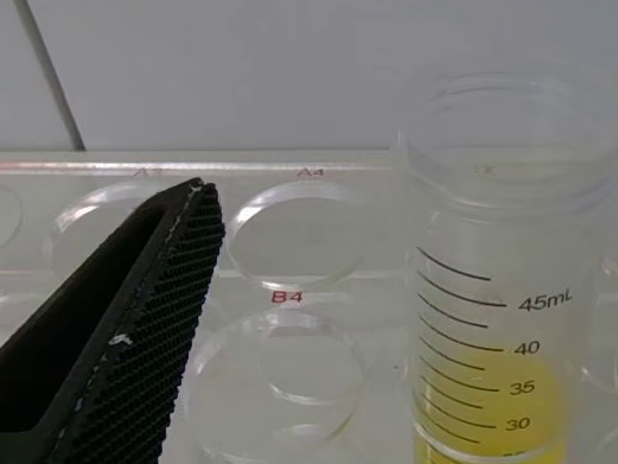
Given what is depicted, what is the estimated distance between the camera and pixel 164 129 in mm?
303

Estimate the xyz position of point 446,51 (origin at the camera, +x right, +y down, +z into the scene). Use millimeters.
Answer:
(48, -62, 263)

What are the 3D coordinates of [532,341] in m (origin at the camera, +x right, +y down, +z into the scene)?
(0.031, 0.015, 0.103)

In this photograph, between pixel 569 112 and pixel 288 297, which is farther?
pixel 569 112

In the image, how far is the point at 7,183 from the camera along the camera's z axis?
29.9cm

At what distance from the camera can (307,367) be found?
209 mm

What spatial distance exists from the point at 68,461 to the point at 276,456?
0.116 metres

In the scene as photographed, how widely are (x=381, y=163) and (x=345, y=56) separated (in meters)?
0.042

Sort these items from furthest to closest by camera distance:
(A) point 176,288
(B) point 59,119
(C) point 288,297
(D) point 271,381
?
1. (B) point 59,119
2. (C) point 288,297
3. (D) point 271,381
4. (A) point 176,288

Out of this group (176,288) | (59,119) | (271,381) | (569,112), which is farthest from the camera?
(59,119)

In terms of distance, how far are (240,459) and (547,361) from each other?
10.4cm

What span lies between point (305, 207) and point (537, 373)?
0.165m

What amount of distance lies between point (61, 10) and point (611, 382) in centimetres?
21.2

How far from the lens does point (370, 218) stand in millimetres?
260

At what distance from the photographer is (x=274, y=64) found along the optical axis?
10.89 inches

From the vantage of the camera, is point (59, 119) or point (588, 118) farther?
point (59, 119)

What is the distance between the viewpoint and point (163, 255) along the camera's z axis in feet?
0.360

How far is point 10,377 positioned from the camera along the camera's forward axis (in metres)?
0.092

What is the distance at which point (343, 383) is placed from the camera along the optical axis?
8.01 inches

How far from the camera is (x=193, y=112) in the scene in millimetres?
295

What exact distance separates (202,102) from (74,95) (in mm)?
45

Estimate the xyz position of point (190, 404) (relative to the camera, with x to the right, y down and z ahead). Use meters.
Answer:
(-0.029, 0.044, 0.208)

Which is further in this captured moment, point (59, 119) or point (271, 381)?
point (59, 119)
